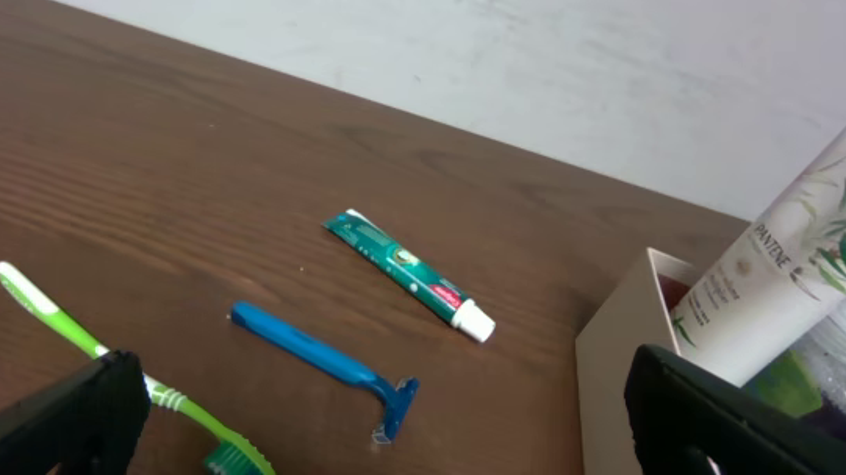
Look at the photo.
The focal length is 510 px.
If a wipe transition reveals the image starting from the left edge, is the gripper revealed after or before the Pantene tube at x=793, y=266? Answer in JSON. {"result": "before"}
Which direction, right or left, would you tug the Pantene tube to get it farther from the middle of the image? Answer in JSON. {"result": "right"}
